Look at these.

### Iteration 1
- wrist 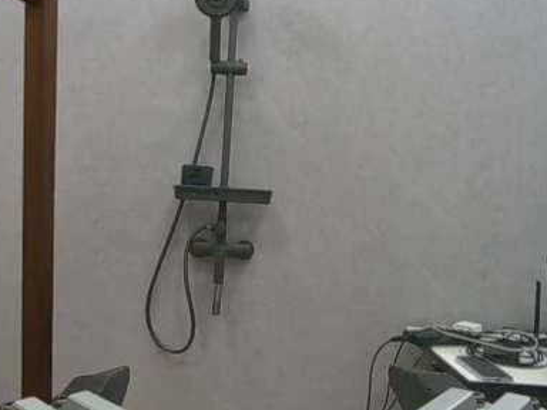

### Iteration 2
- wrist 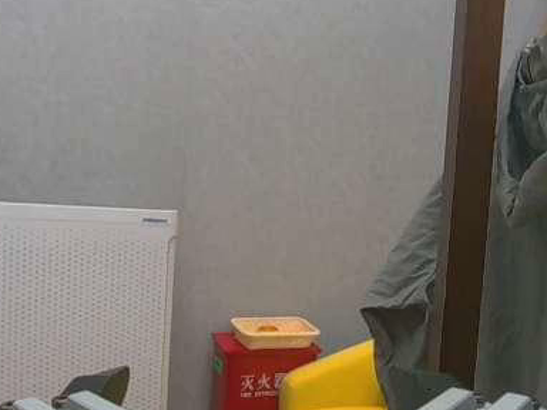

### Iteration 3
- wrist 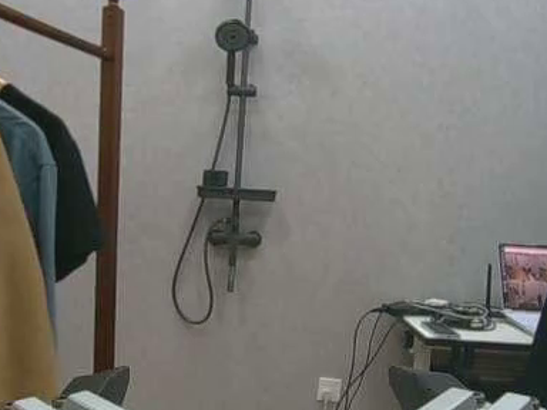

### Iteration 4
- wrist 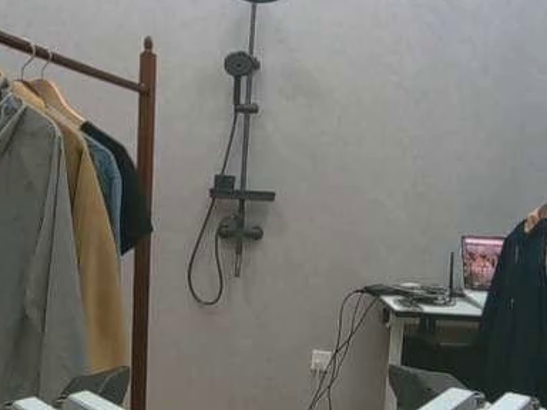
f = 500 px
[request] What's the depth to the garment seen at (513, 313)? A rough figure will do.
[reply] 5 ft
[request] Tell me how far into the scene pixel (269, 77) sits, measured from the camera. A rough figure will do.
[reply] 7 ft
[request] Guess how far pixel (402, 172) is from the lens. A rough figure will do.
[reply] 8 ft
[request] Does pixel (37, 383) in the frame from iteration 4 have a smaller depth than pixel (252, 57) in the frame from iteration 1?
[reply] yes
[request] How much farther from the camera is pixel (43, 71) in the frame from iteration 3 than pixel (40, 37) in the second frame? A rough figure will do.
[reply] 2 ft
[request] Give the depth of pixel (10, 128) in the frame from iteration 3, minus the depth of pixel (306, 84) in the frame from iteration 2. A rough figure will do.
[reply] -3 ft
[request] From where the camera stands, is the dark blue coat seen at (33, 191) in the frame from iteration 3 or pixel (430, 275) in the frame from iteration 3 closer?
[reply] the dark blue coat seen at (33, 191) in the frame from iteration 3
